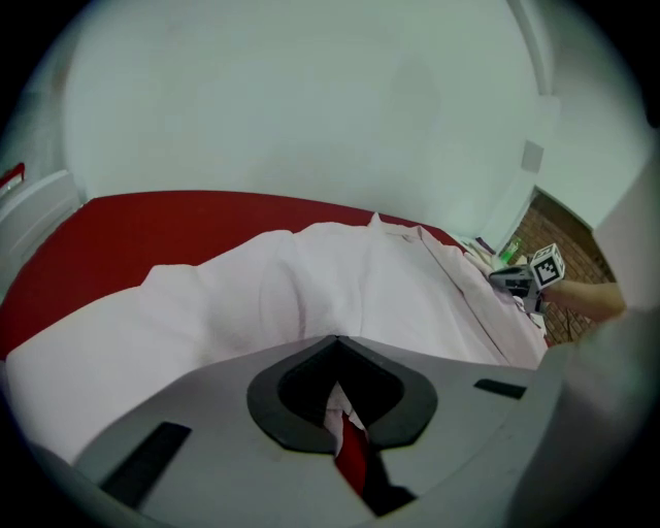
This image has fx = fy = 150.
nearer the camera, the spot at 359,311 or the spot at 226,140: The spot at 359,311.
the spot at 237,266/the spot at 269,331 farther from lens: The spot at 237,266.
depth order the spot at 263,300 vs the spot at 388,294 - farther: The spot at 388,294.
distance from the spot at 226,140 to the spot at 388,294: 366 millimeters.
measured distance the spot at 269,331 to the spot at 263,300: 25 millimeters.
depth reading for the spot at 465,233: 790 millimeters.
